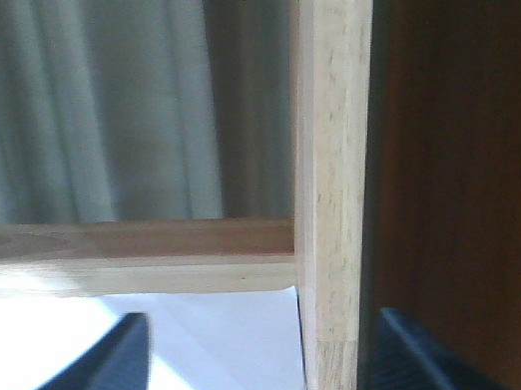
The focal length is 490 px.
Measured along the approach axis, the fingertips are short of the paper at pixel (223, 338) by 17.7cm.
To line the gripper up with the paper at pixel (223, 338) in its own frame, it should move 2.4cm to the left and 11.9cm down.
